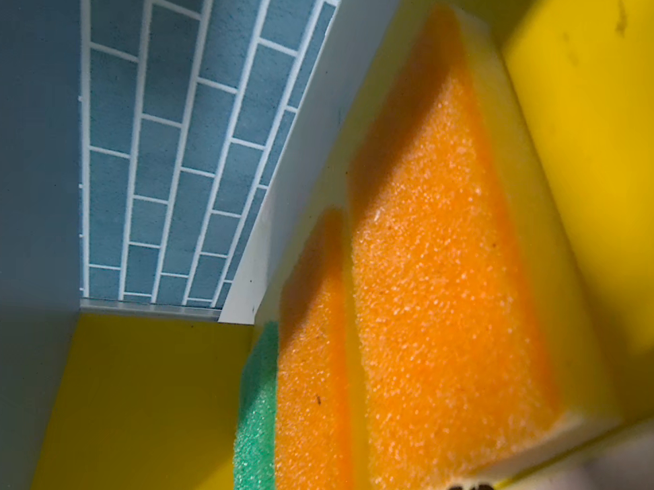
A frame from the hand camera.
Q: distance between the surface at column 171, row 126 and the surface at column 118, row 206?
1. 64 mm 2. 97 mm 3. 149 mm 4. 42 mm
3
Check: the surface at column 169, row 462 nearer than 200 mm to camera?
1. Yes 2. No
2
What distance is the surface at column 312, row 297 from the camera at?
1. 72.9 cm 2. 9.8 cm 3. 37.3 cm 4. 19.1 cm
4
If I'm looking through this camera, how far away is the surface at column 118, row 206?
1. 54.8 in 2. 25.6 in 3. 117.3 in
2
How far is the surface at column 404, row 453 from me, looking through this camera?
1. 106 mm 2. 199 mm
1
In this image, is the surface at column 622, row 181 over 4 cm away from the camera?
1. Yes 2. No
1
